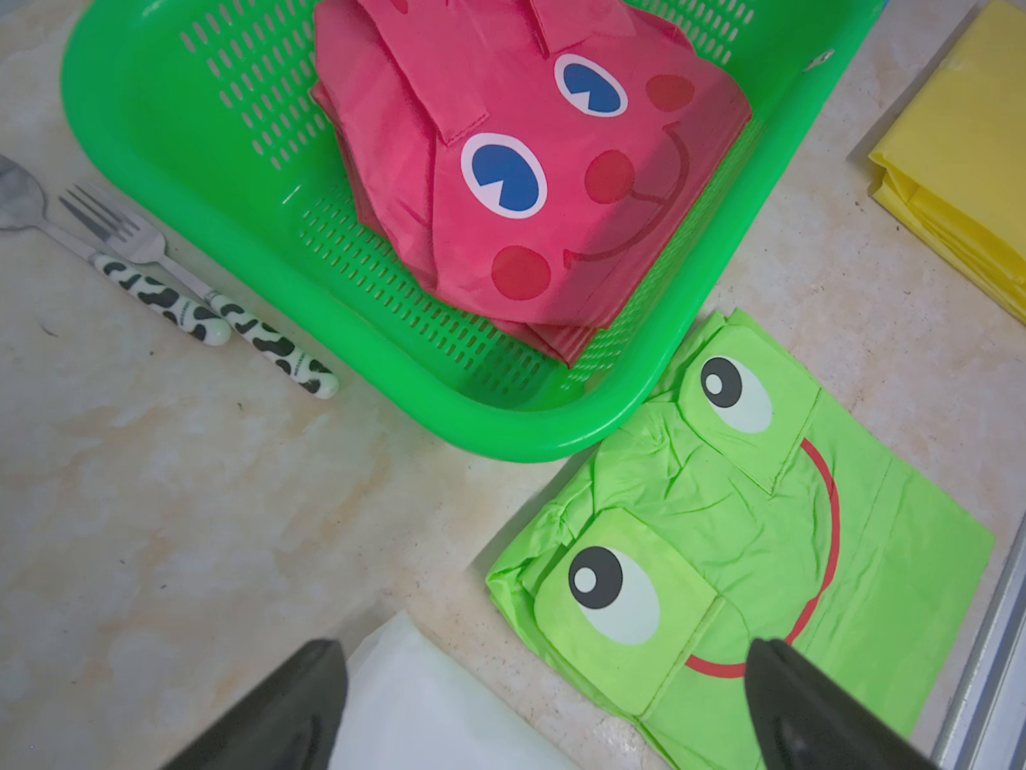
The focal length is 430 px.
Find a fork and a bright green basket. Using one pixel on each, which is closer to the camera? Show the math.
Fork: pixel (117, 226), depth ≈ 23.9 cm
Bright green basket: pixel (199, 124), depth ≈ 19.7 cm
Depths: 19.7 < 23.9
Answer: bright green basket
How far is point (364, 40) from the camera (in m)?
0.217
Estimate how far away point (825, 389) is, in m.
0.267
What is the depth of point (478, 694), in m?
0.202
